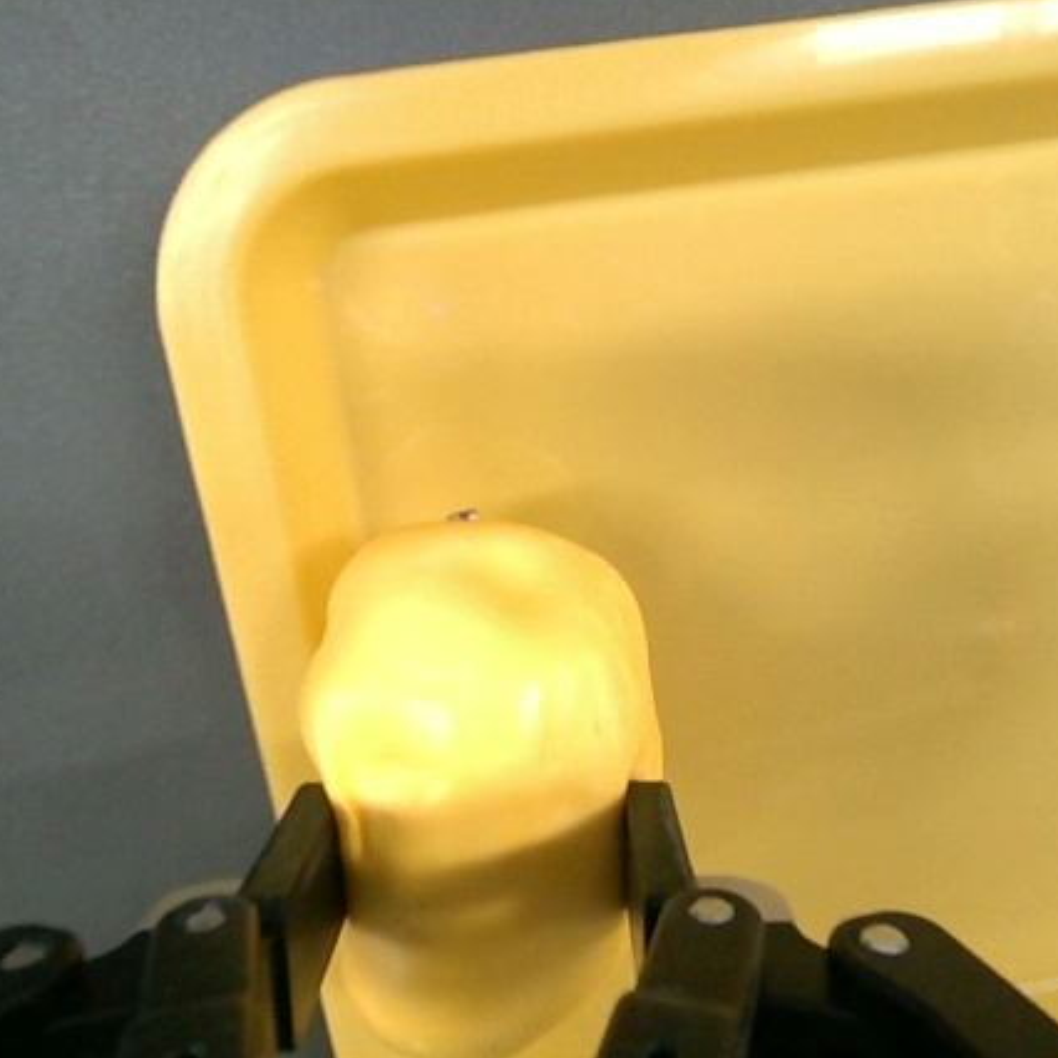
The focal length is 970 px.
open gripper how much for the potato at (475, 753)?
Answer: Around 49 mm across.
